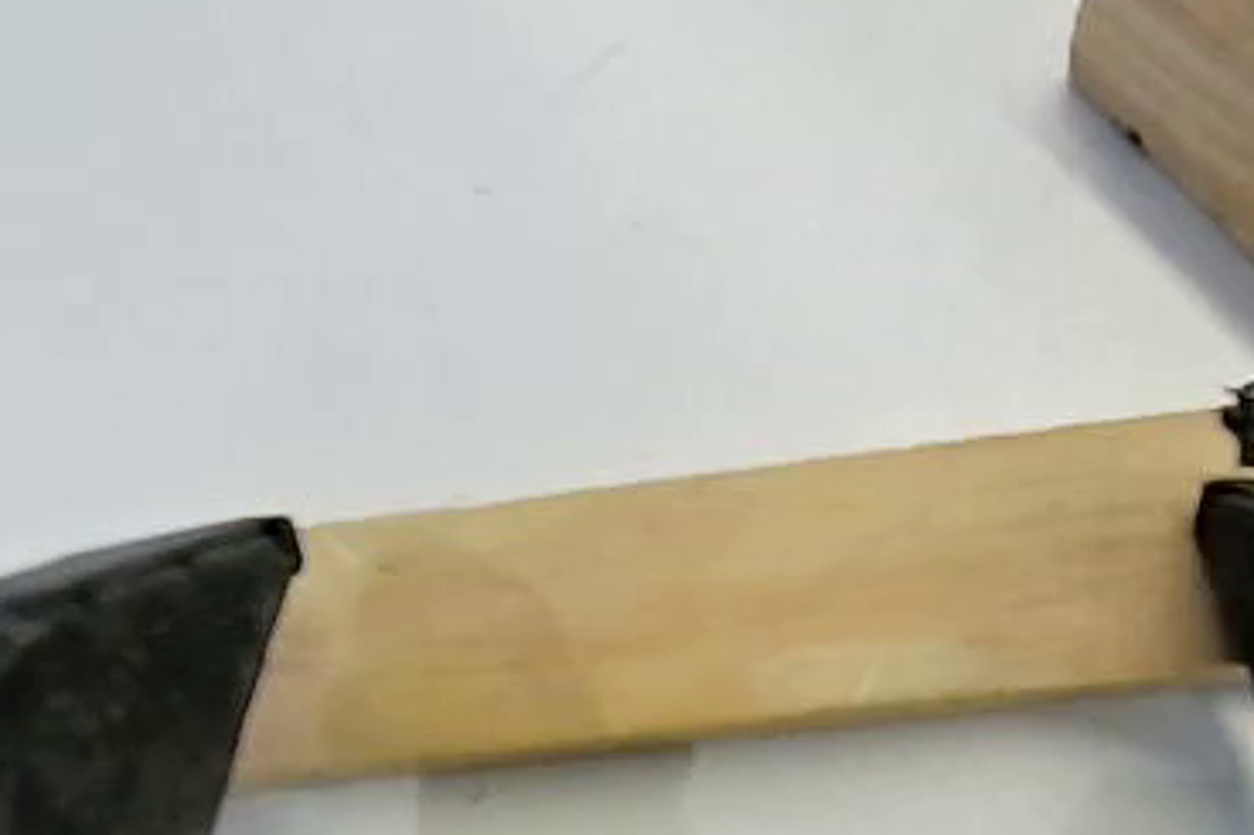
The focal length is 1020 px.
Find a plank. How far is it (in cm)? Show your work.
Location: (983, 574)
Edge pixels: (720, 476), (750, 730)
Apparent span = sqrt((750 - 720)**2 + (730 - 476)**2) = 256 px
Actual span ~ 2.7 cm
Distance = focal length * actual span / apparent span = 1020 * 2.7 / 256 = 10.8 cm
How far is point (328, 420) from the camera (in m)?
0.13
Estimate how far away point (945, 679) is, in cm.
10.2
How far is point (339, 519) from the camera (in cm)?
12.7
